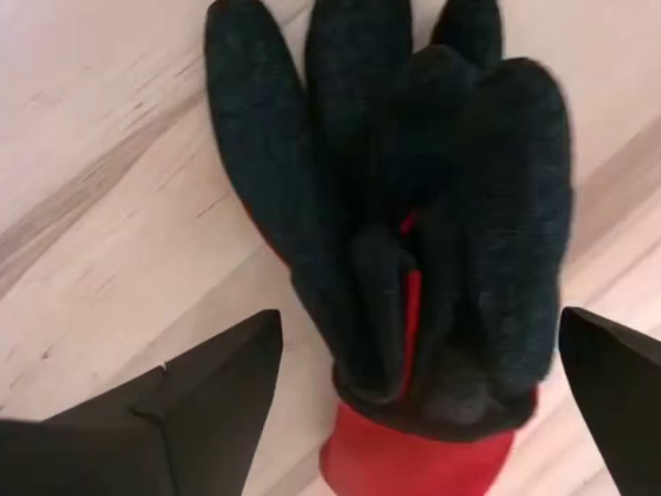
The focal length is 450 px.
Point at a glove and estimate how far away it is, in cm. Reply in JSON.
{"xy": [398, 167], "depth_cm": 11.1}
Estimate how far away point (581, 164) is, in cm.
17.5
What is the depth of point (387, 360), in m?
0.118
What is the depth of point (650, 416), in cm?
7.7
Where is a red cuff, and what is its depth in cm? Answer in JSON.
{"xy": [379, 462], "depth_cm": 13.5}
